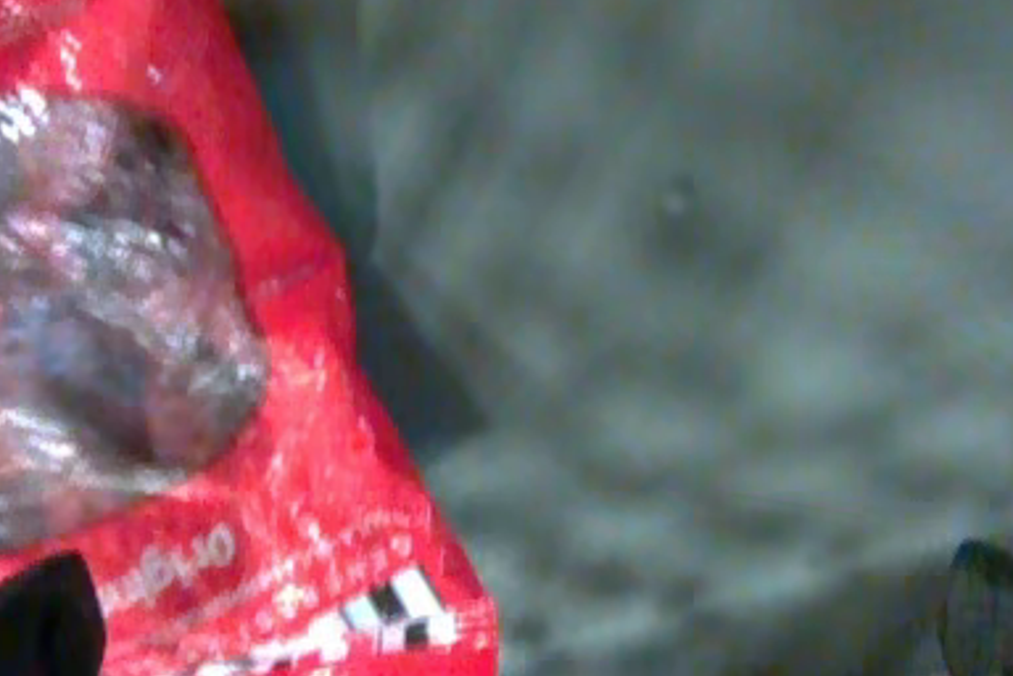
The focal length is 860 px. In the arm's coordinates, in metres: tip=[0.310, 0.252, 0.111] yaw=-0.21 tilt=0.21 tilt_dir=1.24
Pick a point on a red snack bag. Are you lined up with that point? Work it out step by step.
Red snack bag: at (25, 246)
Spot straight below the gripper: (513, 347)
Offset right in the picture ≈ -0.083 m
Offset up in the picture ≈ 0.027 m
Picture right, in the arm's axes = (cos(yaw), sin(yaw)) = (cos(-0.21), sin(-0.21)) = (0.978, -0.208)
Picture up, in the arm's axes = (-sin(yaw), cos(yaw)) = (0.208, 0.978)
Move = offset right * picture right + offset up * picture up = -0.083 * (0.978, -0.208) + 0.027 * (0.208, 0.978) = (-0.076, 0.044) m
New position = tip + move = (0.310, 0.252) + (-0.076, 0.044) = (0.234, 0.296) m
Length of the move = sqrt((-0.076)^2 + 0.044^2) = 0.088 m
Lined up (within 0.02 m)? 0.088 >= 0.02, so no
